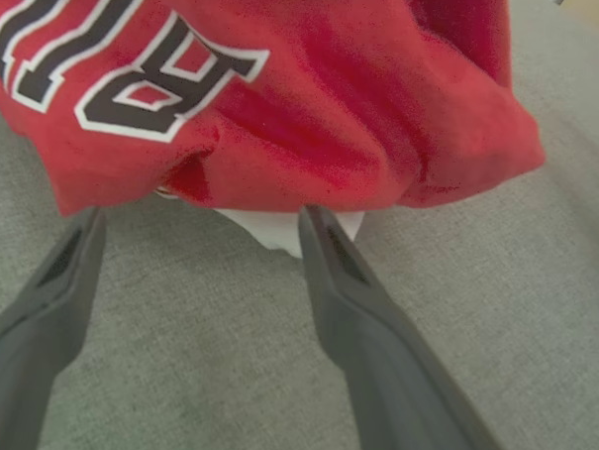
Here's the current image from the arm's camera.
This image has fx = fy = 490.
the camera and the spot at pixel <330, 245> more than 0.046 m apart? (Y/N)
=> Y
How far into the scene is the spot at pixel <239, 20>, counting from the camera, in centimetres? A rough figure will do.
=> 11 cm
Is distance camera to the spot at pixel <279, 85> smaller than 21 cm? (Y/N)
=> Y
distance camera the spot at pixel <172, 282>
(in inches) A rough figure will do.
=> 6 in
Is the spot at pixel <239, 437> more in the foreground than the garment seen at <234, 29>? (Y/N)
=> N
